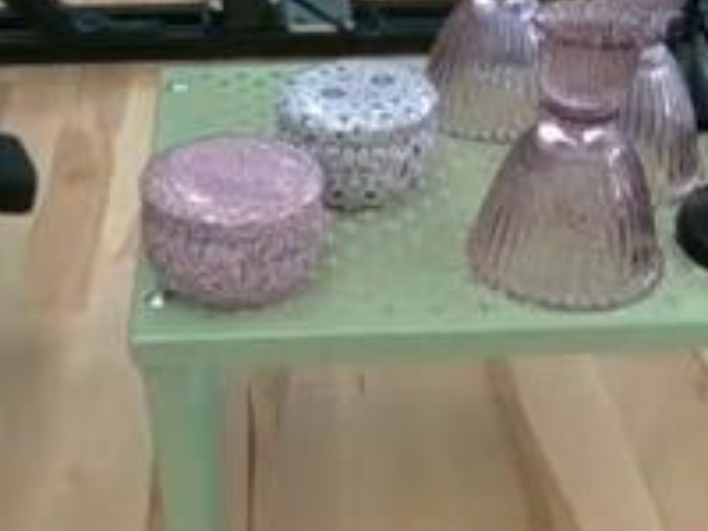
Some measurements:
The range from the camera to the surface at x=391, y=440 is 542 mm.
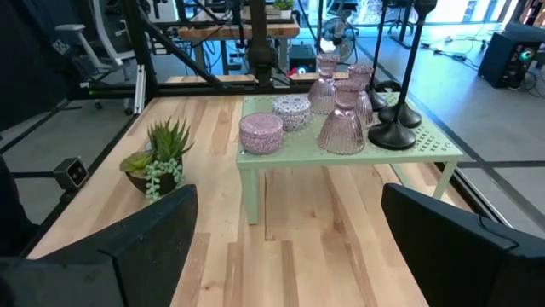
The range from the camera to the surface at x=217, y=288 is 376 mm.
